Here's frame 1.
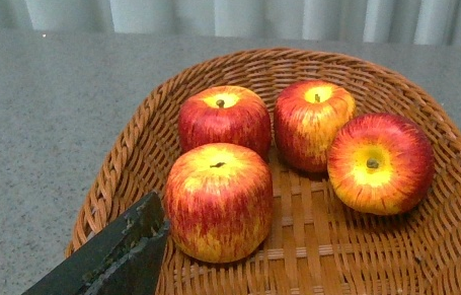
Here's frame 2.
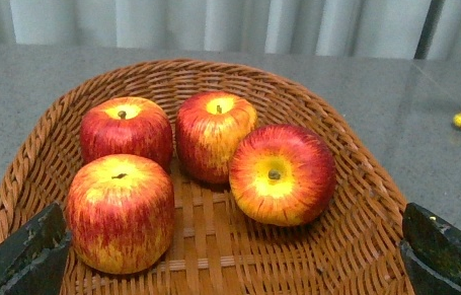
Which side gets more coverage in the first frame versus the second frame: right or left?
Left
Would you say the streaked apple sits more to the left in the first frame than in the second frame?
No
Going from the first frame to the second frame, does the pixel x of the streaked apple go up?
No
